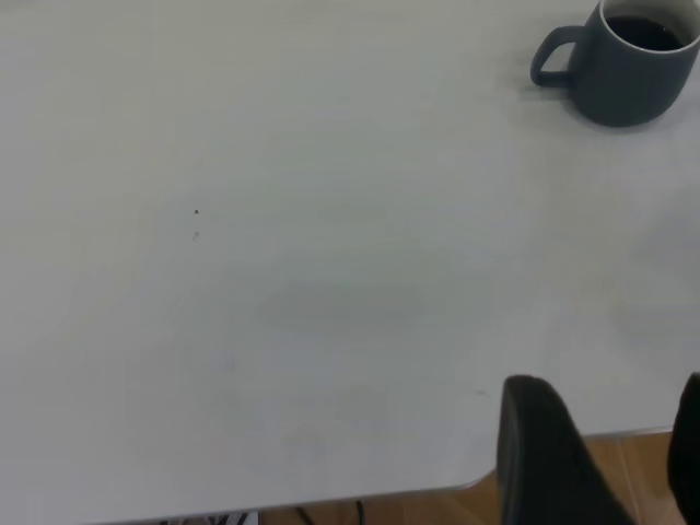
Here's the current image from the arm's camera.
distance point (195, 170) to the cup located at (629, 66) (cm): 35.4
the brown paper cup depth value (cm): not visible
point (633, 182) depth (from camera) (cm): 54.7
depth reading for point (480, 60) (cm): 60.5
